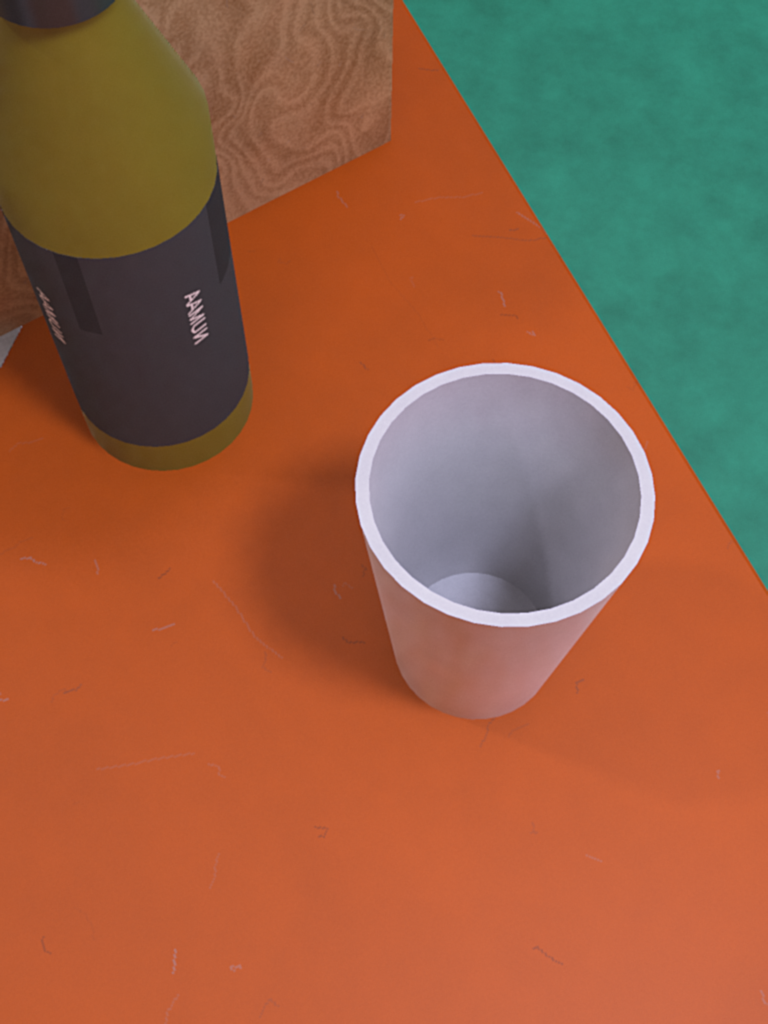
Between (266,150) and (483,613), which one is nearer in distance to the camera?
(483,613)

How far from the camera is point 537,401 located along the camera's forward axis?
11.49 inches

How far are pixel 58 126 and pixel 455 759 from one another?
19.2cm

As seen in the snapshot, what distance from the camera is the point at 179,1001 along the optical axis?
0.311 meters

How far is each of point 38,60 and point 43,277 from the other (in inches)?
2.50

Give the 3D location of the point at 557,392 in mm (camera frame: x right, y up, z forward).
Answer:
(41, 28, 286)

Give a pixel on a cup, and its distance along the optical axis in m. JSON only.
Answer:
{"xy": [498, 528], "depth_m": 0.340}

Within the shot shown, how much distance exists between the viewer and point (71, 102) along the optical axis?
0.259m

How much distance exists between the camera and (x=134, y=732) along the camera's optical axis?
0.343m

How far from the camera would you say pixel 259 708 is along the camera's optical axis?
34.6cm

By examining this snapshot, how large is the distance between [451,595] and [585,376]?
0.301ft

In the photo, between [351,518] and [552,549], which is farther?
[351,518]

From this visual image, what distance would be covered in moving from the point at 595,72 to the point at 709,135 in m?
0.178

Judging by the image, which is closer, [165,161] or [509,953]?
[165,161]

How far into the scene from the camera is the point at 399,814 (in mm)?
333

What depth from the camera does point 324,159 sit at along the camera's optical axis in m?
0.431

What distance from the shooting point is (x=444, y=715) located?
1.135 ft

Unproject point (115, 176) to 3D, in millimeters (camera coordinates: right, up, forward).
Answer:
(-59, 74, 271)
